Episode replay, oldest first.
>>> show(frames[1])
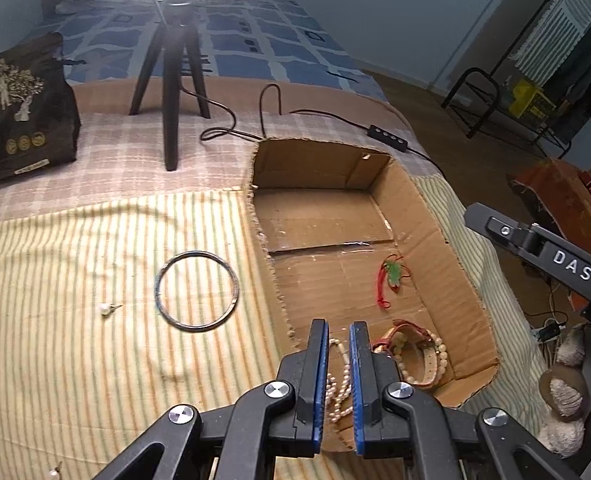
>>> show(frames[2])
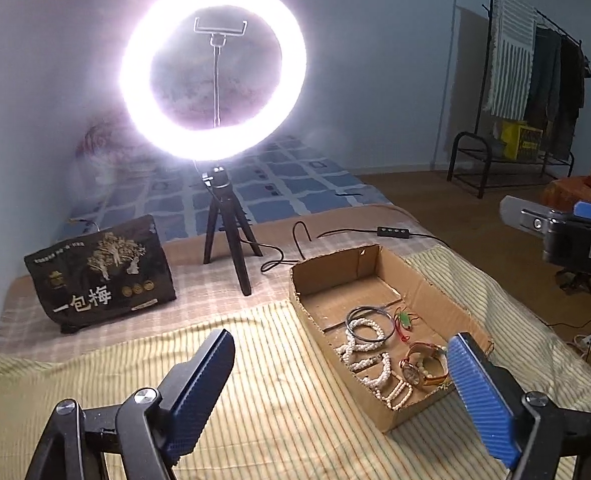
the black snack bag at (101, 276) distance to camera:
407 mm
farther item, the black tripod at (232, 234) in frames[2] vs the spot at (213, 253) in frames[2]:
the spot at (213, 253) in frames[2]
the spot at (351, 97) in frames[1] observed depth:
543 mm
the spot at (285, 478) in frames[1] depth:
172 mm
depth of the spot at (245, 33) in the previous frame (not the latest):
664 mm
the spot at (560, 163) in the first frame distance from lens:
1151 mm
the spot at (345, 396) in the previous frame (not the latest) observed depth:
211 mm
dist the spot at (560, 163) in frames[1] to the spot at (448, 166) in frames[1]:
716 mm
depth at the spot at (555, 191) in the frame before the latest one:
1124 mm
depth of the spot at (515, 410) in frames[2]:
60 mm
